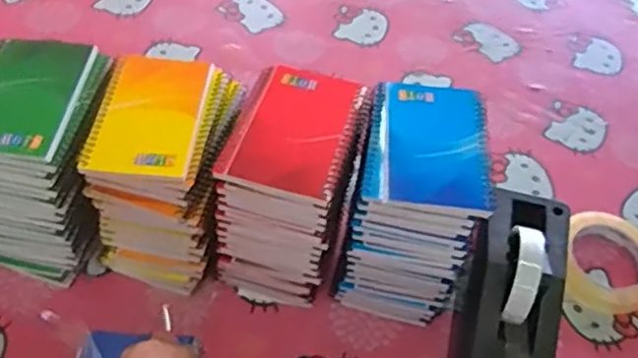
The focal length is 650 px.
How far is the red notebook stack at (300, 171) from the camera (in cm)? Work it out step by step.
Edges: (312, 72), (252, 305)
Actual size: about 21.7 cm
Size in pixels = sqrt((312 - 252)^2 + (305 - 72)^2) = 241 px
Distance from the camera = focal length * actual size / size in pixels = 650 * 21.7 / 241 = 58.5 cm
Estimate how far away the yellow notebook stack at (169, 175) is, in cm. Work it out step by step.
Edges: (174, 59), (130, 278)
Actual size: about 20.3 cm
Size in pixels = sqrt((174 - 130)^2 + (278 - 59)^2) = 223 px
Distance from the camera = focal length * actual size / size in pixels = 650 * 20.3 / 223 = 59.2 cm
